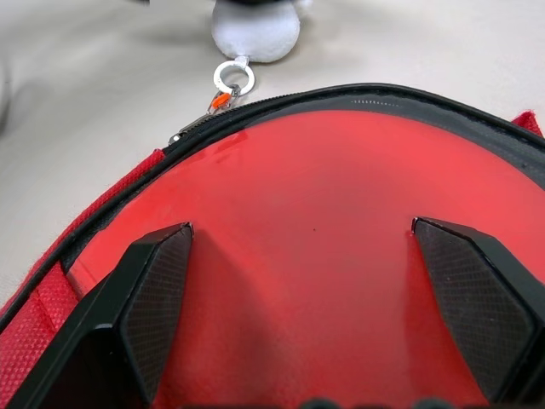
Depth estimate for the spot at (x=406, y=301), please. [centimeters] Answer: 9.1 cm
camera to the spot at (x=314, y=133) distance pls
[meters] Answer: 0.122 m
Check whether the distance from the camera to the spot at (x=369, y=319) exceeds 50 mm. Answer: yes
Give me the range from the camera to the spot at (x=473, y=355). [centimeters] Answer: 7.3 cm
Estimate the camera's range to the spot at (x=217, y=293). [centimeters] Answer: 9.4 cm
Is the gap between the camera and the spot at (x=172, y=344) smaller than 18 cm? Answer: yes
